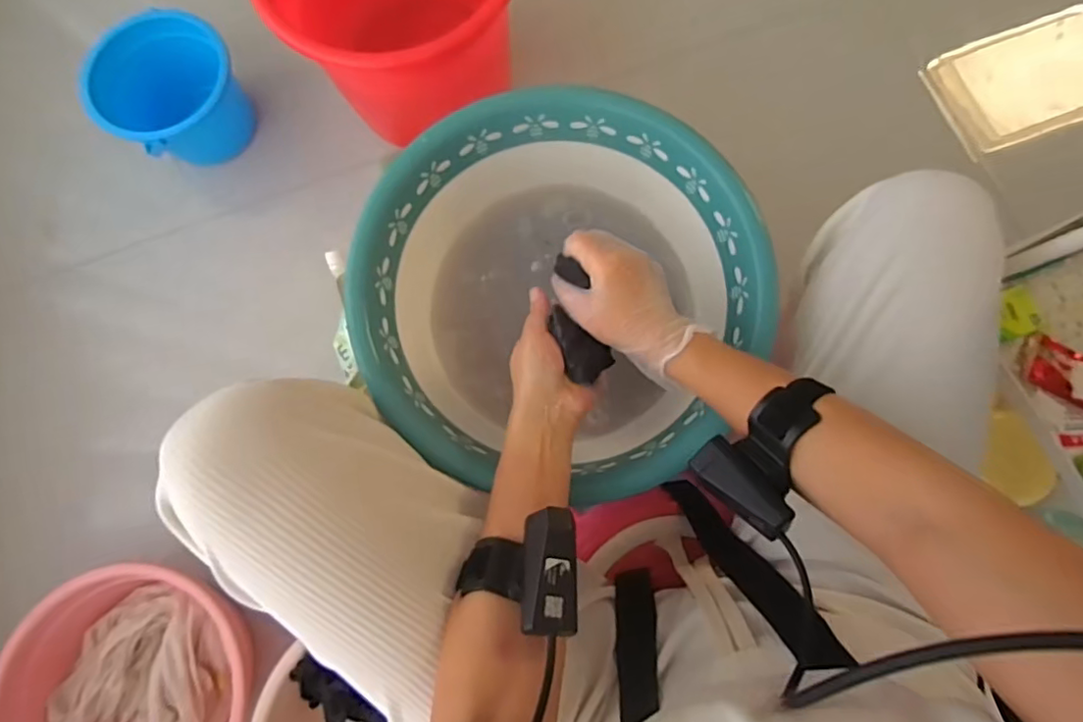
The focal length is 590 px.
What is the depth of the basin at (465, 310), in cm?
58.3
